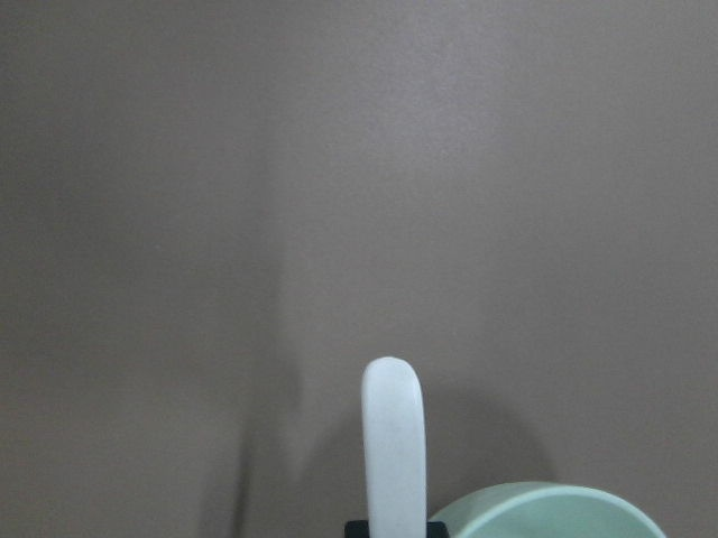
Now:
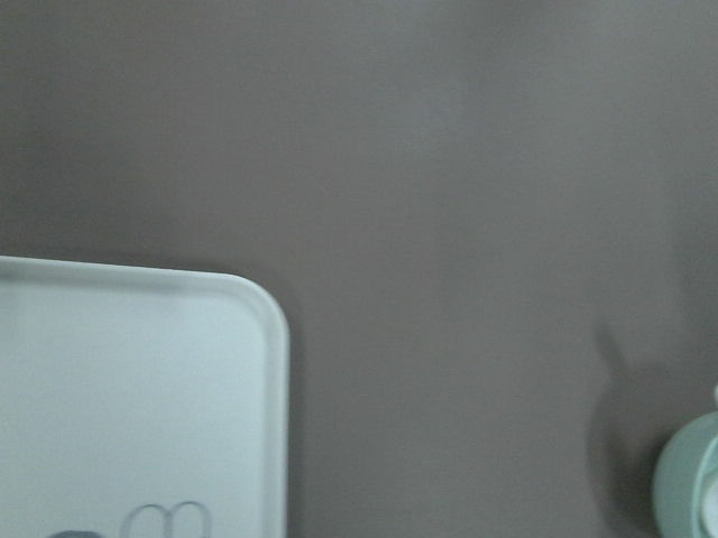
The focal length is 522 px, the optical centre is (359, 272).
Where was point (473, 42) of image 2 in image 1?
out of view
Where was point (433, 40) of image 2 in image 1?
out of view
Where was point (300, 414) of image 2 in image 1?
out of view
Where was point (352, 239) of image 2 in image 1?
out of view
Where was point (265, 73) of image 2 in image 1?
out of view
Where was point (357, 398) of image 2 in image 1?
out of view
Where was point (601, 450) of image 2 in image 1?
[215, 522]
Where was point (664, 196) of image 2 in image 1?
[434, 143]
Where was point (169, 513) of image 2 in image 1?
out of view
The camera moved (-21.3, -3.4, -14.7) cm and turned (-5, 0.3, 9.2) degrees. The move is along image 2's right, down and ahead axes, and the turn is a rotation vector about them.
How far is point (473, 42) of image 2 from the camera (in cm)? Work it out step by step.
Same point in image 1: out of view, so can't triangulate
Depth ~ 35.8 cm
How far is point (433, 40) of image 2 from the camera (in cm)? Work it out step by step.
Same point in image 1: out of view, so can't triangulate
Depth ~ 34.8 cm
